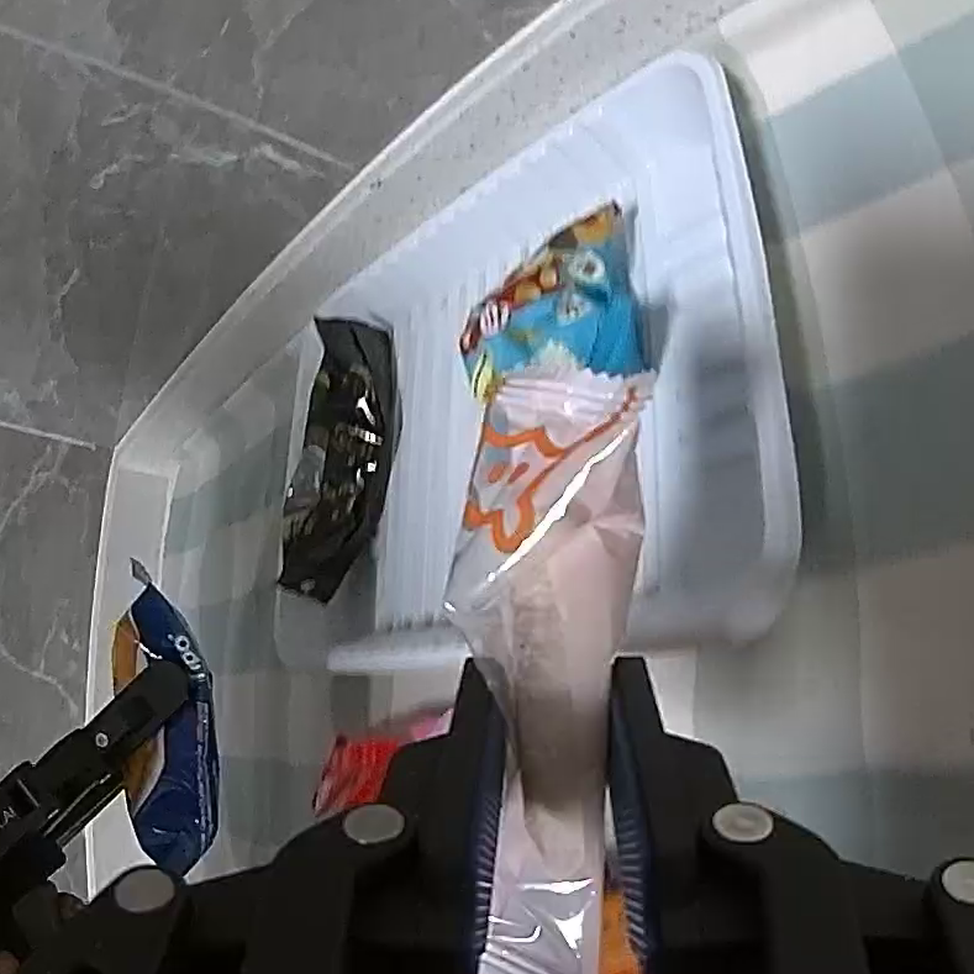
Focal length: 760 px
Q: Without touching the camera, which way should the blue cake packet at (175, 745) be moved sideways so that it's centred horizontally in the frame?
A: right
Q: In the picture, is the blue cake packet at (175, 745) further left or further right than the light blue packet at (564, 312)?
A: left
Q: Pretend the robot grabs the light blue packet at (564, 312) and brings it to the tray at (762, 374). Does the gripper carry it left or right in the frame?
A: right
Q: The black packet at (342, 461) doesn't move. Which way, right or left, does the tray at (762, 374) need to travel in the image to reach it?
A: left
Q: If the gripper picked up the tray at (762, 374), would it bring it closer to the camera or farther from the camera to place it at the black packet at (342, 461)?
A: farther
